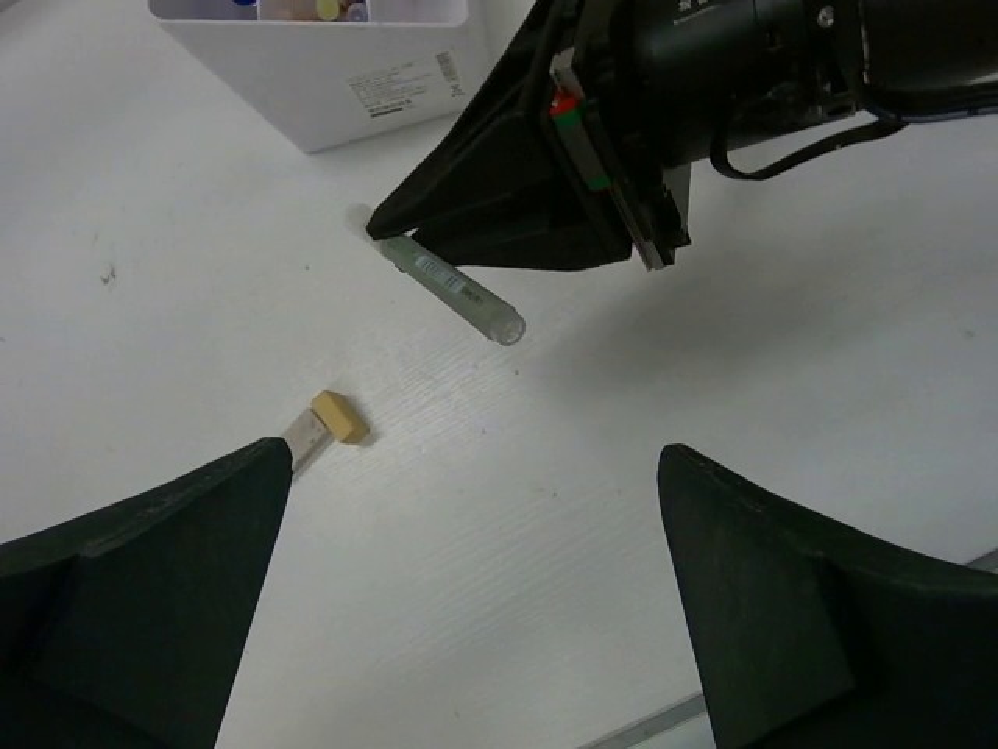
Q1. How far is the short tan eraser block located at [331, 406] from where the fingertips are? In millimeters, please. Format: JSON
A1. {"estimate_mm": 227}

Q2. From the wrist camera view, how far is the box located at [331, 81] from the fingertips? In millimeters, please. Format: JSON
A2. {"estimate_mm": 290}

